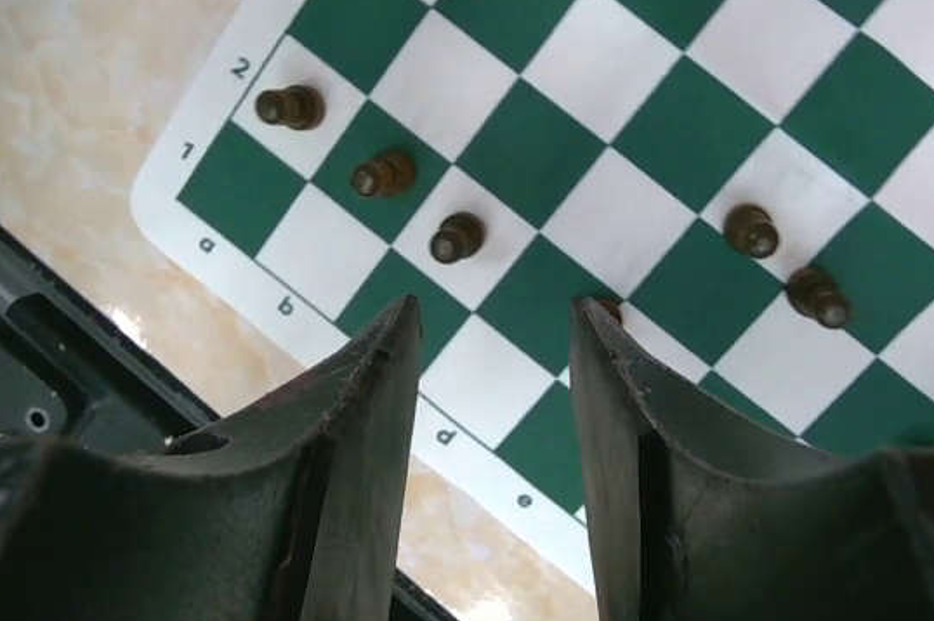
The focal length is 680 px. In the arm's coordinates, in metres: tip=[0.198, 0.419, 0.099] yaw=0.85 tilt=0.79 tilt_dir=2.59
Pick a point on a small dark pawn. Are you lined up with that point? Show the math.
Small dark pawn: pixel (460, 235)
Spot straight below the gripper: (537, 255)
Error right in the image ≈ -0.022 m
Error up in the image ≈ 0.009 m
Image right, in the arm's axes = (cos(yaw), sin(yaw)) = (cos(0.85), sin(0.85)) = (0.660, 0.751)
Image up, in the arm's axes = (-sin(yaw), cos(yaw)) = (-0.751, 0.660)
Move = error right × image right + error up × image up = -0.022 × (0.660, 0.751) + 0.009 × (-0.751, 0.660) = (-0.021, -0.011) m
New position = tip + move = (0.198, 0.419) + (-0.021, -0.011) = (0.177, 0.408) m
Length of the move = √((-0.021)² + (-0.011)²) = 0.024 m
Lined up (within 0.02 m)? 0.024 ≥ 0.02, so no
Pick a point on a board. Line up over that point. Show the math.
Board: pixel (625, 18)
Spot straight below the gripper: (537, 255)
Error right in the image ≈ 0.027 m
Error up in the image ≈ 0.077 m
Image right, in the arm's axes = (cos(yaw), sin(yaw)) = (cos(0.85), sin(0.85)) = (0.660, 0.751)
Image up, in the arm's axes = (-sin(yaw), cos(yaw)) = (-0.751, 0.660)
Move = error right × image right + error up × image up = 0.027 × (0.660, 0.751) + 0.077 × (-0.751, 0.660) = (-0.040, 0.071) m
New position = tip + move = (0.198, 0.419) + (-0.040, 0.071) = (0.158, 0.490) m
Length of the move = √((-0.040)² + 0.071²) = 0.081 m
Already lined up (within 0.02 m)? 0.081 ≥ 0.02, so no
